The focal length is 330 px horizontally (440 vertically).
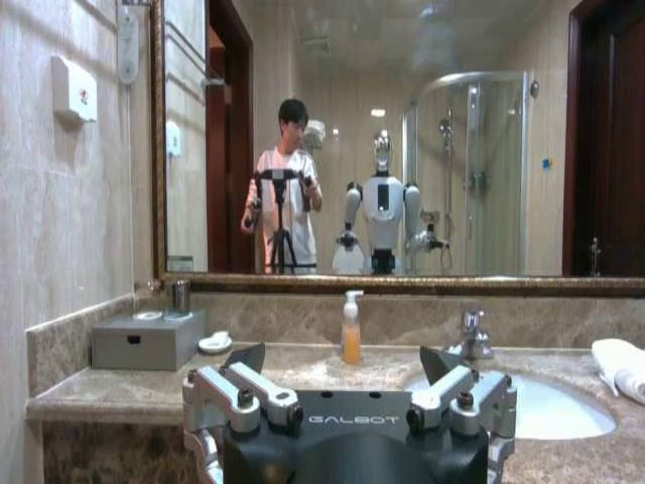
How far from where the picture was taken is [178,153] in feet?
4.579

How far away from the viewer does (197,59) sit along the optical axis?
5.318 ft

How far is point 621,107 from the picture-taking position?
1.918m

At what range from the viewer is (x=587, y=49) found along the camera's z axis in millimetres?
2113

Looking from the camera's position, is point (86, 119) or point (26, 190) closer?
point (26, 190)

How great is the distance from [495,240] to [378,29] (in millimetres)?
1784

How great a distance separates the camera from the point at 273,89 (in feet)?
8.419

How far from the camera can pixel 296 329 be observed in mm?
1120

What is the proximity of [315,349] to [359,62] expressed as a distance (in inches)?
111.83

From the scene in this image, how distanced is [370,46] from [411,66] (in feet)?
1.980

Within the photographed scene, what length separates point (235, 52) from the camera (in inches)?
96.61

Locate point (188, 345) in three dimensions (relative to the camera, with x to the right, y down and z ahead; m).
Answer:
(-0.423, 0.233, 0.999)

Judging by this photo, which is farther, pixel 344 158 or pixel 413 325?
pixel 344 158

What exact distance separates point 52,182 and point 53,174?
0.016 meters

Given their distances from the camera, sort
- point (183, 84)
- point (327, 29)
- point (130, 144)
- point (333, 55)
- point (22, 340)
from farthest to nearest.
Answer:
1. point (333, 55)
2. point (327, 29)
3. point (183, 84)
4. point (130, 144)
5. point (22, 340)

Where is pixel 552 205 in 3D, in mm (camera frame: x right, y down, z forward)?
(1656, -215, 2353)

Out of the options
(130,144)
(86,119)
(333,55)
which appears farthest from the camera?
(333,55)

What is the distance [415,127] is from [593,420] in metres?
3.027

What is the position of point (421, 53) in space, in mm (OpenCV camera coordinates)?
(944, -1407, 3188)

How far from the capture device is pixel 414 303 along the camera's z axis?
3.597 ft

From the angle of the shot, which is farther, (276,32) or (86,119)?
(276,32)

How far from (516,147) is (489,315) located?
6.973 ft

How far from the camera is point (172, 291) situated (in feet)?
3.422
